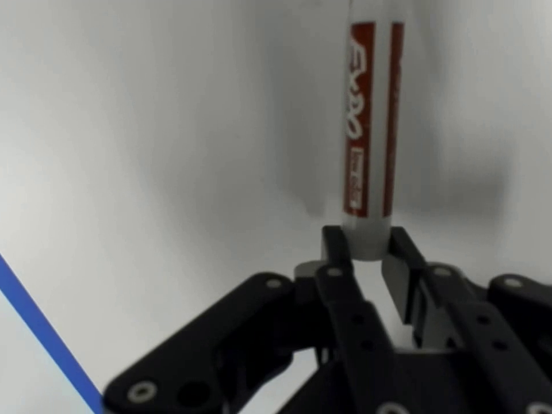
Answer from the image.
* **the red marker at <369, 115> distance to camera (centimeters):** 13.2
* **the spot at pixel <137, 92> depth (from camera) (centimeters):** 19.1
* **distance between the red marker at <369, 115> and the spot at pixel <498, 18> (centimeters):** 5.8
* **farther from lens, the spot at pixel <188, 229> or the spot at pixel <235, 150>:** spot at pixel <188, 229>
